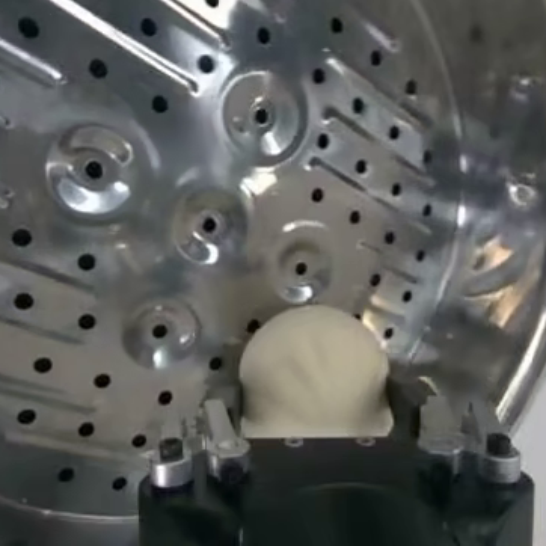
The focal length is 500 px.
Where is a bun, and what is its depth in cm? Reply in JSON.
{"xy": [311, 376], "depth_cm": 22.4}
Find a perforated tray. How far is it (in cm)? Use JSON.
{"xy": [112, 217], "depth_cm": 19.8}
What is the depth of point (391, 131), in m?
0.25
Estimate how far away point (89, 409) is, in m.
0.21
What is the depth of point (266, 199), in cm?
22.3
